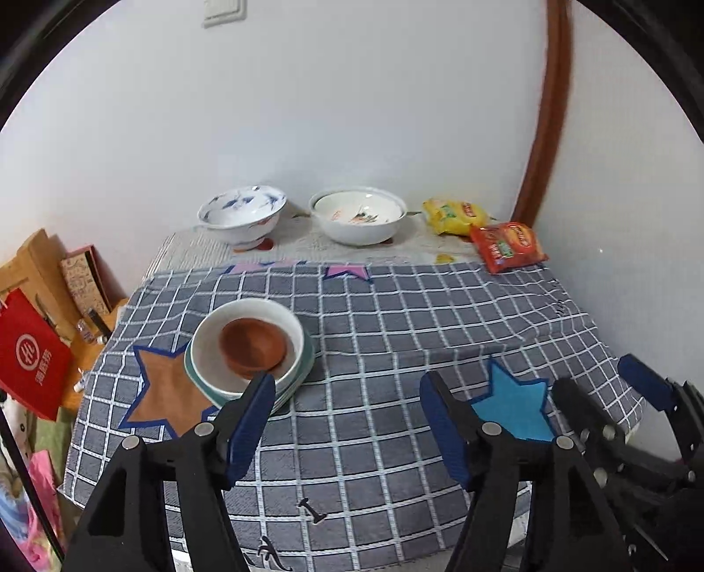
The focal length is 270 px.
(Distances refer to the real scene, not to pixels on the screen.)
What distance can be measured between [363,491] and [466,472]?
21.7 centimetres

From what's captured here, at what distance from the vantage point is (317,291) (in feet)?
1.386

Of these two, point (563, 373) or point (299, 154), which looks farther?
point (299, 154)

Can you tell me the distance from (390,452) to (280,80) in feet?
2.143

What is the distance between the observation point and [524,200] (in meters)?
0.644

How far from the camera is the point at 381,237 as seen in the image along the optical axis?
48.7cm

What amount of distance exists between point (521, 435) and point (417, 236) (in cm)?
44.5

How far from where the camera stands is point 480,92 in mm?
442

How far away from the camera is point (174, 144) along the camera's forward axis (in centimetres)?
42.6

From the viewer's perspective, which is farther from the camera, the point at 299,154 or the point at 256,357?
the point at 299,154

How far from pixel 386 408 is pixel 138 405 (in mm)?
313

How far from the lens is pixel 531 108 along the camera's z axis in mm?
459

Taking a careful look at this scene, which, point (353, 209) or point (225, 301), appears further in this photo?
point (353, 209)

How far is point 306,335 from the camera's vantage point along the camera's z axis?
0.313 m

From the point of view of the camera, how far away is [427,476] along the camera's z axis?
237 mm

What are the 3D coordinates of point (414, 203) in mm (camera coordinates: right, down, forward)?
(172, -265, 648)

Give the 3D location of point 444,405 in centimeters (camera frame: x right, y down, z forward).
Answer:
(3.4, 3.5, 8.7)

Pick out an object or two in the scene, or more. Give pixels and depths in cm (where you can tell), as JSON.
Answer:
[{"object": "red snack bag", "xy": [508, 247], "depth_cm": 47.9}, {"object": "yellow snack bag", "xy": [456, 216], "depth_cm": 55.5}, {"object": "red paper bag", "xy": [31, 357]}, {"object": "teal plate", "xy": [308, 359]}, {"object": "brown bowl", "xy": [252, 348], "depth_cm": 28.1}, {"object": "white bowl", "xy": [357, 216], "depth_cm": 58.8}]
